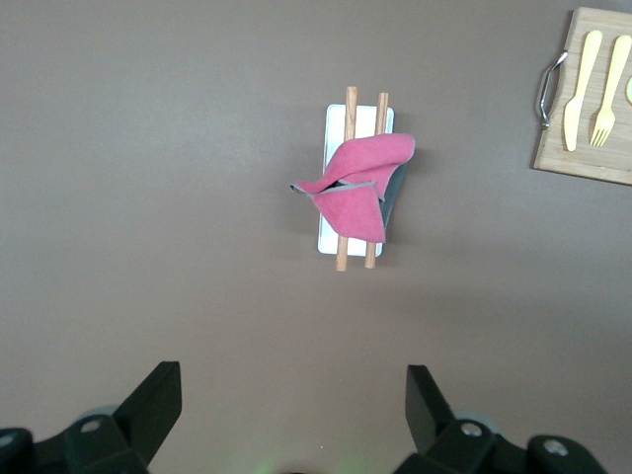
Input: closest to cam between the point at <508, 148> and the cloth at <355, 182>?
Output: the cloth at <355, 182>
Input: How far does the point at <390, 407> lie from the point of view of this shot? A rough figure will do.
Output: 69 centimeters
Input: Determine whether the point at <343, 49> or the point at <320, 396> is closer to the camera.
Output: the point at <343, 49>
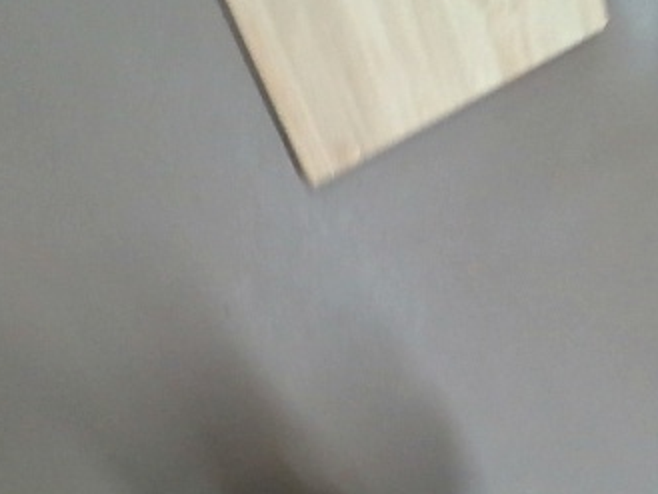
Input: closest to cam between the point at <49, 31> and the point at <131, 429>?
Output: the point at <49, 31>
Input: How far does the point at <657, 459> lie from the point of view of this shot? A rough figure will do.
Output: 72 centimeters
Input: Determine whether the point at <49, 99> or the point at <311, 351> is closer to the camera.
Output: the point at <49, 99>
